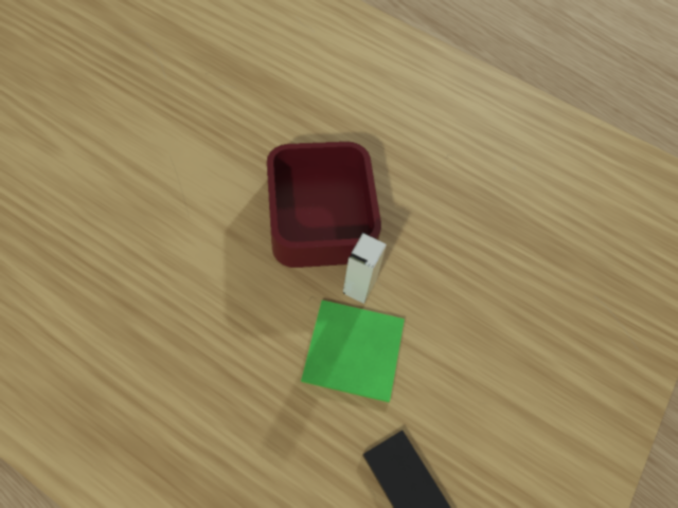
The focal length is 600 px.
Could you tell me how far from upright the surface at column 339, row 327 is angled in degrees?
90
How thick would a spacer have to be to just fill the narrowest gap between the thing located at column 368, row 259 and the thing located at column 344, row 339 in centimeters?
0.5
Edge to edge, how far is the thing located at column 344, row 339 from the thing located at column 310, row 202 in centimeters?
2.6
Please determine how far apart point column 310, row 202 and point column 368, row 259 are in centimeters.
8.9
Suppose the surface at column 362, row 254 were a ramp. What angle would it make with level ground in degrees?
1
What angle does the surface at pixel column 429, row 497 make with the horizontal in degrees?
0
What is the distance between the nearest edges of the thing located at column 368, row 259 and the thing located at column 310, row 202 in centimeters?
0.6
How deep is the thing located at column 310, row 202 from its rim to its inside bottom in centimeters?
2.2
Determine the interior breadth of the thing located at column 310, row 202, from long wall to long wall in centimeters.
6.2
